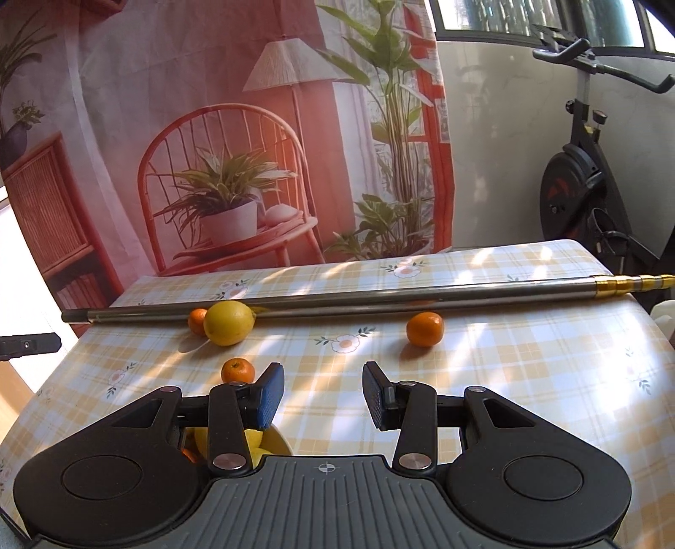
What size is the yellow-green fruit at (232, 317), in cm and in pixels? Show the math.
Actual span ≈ 6.0 cm
Opposite edges: (210, 340), (245, 304)
Span in the image = √((245 - 210)² + (340 - 304)²) = 50 px
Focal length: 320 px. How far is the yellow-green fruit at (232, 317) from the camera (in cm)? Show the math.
Depth = focal length · actual span / span in the image = 320 · 6.0 / 50 = 38.4 cm
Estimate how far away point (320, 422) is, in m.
0.267
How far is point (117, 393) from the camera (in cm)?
33.4
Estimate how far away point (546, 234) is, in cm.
106.9
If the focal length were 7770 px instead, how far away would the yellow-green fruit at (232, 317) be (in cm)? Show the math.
Depth = focal length · actual span / span in the image = 7770 · 6.0 / 50 = 932.4 cm
